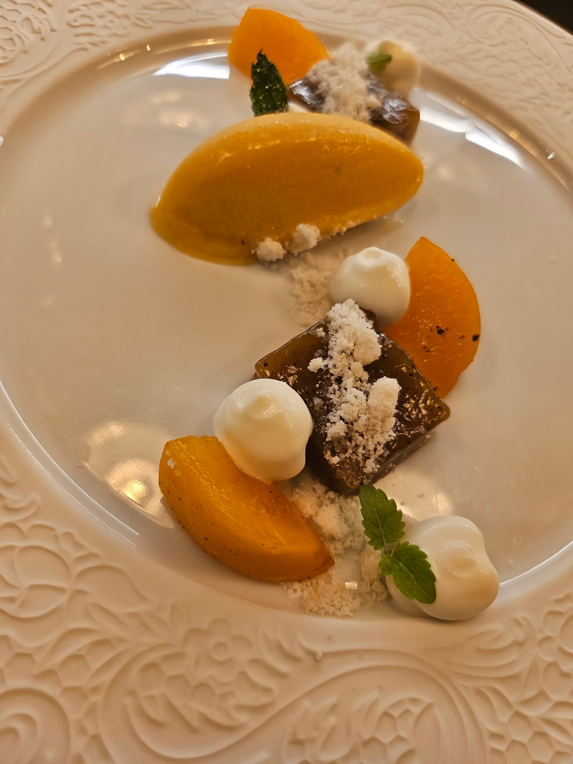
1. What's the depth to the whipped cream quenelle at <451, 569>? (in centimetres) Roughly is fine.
15 centimeters
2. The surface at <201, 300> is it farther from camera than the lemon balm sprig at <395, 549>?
yes
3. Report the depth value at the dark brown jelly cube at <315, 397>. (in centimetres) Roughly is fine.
16 centimeters
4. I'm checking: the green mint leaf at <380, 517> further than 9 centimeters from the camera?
yes
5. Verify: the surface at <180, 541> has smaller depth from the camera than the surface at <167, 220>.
yes
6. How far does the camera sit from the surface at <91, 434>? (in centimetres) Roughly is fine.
17 centimeters
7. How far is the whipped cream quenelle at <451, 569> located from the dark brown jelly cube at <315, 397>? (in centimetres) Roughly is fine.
5 centimeters
